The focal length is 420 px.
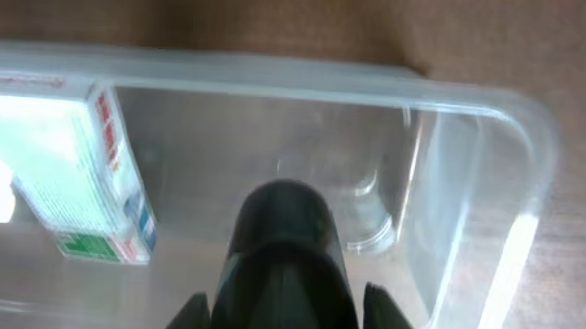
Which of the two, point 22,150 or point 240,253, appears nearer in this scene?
point 240,253

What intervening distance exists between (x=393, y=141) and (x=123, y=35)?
15.3cm

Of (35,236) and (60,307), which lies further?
(60,307)

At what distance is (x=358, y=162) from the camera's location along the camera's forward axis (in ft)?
0.772

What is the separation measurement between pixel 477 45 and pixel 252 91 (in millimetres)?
114

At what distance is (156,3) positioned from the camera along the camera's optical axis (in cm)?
20.6

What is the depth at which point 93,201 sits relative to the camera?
18.7 cm

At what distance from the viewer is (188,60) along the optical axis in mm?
217

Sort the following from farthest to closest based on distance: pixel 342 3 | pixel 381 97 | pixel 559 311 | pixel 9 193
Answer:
pixel 559 311
pixel 9 193
pixel 342 3
pixel 381 97

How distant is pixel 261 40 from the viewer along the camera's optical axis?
21.2 centimetres

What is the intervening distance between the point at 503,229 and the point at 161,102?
0.207m

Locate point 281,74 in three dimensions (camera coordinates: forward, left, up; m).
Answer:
(0.218, 0.006, 0.047)

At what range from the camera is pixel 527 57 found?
0.212m

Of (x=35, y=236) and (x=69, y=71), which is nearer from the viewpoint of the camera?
(x=69, y=71)

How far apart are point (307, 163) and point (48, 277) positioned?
19.5cm

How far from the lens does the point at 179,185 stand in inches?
9.63

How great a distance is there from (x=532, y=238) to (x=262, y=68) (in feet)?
0.599

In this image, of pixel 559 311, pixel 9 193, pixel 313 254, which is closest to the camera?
pixel 313 254

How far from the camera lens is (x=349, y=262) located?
0.859 feet

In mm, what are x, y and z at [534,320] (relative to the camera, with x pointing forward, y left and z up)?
(274, -152, -99)

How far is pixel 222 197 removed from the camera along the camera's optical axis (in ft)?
0.808

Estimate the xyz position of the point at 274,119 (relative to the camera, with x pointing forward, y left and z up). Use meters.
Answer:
(0.228, 0.010, 0.024)

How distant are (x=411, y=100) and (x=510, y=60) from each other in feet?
0.394
